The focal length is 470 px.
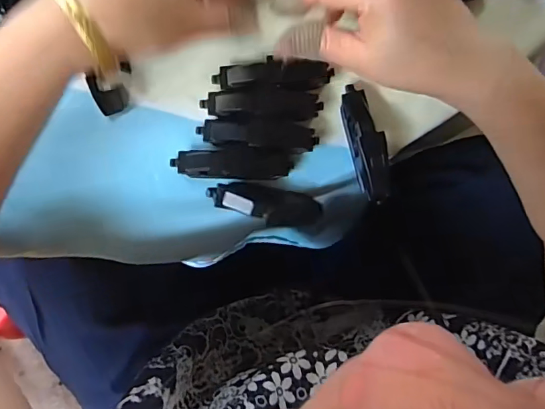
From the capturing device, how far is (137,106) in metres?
0.32

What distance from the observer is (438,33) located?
0.838ft

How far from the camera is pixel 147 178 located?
12.52 inches

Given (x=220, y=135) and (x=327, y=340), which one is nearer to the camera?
(x=220, y=135)

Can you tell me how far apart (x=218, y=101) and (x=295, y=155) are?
64 millimetres

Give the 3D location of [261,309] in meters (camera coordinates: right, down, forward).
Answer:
(-0.011, 0.102, 0.451)

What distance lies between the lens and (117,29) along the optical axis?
0.22 meters

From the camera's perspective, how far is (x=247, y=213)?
0.30 m

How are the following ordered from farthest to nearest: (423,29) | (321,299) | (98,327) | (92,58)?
(321,299) → (98,327) → (423,29) → (92,58)

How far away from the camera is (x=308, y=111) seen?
0.32 metres

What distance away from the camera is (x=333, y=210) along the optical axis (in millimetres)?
502

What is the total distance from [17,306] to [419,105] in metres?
0.36

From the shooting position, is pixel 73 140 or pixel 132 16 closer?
pixel 132 16

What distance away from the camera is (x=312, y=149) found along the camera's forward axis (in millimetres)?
317

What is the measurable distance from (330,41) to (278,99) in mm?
59

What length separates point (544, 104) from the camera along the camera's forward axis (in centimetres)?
27.9

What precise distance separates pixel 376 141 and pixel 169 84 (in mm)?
148

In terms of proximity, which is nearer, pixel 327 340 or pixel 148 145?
pixel 148 145

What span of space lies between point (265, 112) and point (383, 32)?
0.10m

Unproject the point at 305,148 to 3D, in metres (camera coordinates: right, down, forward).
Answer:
(0.022, -0.038, 0.318)

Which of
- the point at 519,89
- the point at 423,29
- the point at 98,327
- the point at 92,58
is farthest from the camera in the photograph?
the point at 98,327

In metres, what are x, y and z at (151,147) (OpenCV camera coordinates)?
(-0.084, -0.040, 0.321)

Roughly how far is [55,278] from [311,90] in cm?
26.0
